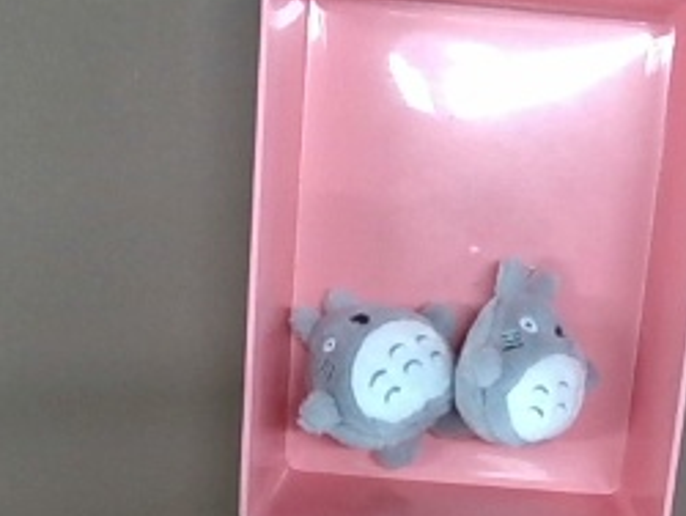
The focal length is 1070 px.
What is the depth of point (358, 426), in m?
0.622
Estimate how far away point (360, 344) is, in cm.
61.7
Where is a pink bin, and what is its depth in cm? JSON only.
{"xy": [473, 108], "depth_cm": 64.1}
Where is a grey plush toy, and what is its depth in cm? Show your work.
Location: (382, 360)
Opposite edges: (365, 449), (375, 307)
Size in pixels = √((375 - 365)² + (449 - 307)²) = 142 px
Real size ≈ 8.5 cm
Distance = focal length · real size / size in pixels = 1070 · 8.5 / 142 = 64.0 cm
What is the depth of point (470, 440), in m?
0.692
